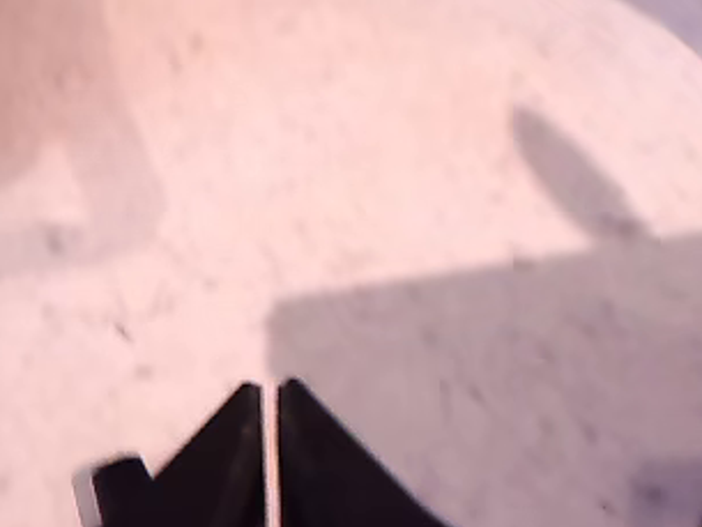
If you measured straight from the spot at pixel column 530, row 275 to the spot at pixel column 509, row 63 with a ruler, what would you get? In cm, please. Approx. 11.2 cm.
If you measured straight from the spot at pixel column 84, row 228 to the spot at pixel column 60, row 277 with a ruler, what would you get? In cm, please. Approx. 2.4 cm.
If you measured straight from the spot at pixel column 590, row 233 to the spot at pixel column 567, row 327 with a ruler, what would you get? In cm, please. Approx. 4.7 cm.
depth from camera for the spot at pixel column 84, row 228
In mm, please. Approx. 413 mm.
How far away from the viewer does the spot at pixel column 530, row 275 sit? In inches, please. Approx. 16.9 in.
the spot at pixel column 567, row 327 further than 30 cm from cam Yes.
